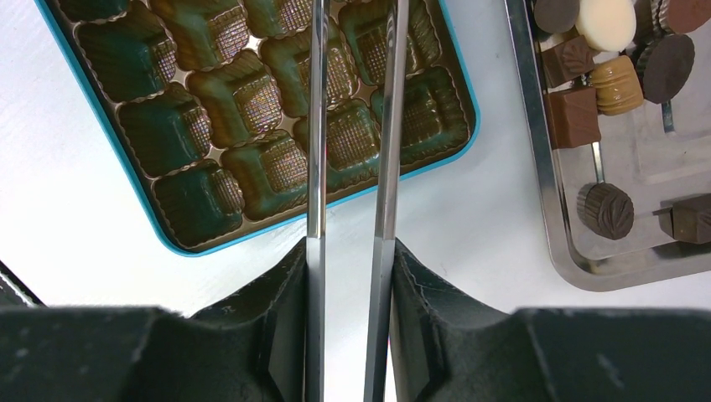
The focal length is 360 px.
Express, in the camera's frame, the shift needed to bring the metal tweezers at (374, 359) to the location of the chocolate at (571, 108): left/right, up/down, forward/back.
Answer:
121 millimetres right, 104 millimetres up, 99 millimetres forward
Looking at this image, would you say the metal tray at (655, 144) sits more than 360 millimetres from the gripper's fingertips in a direct line?
Answer:
no
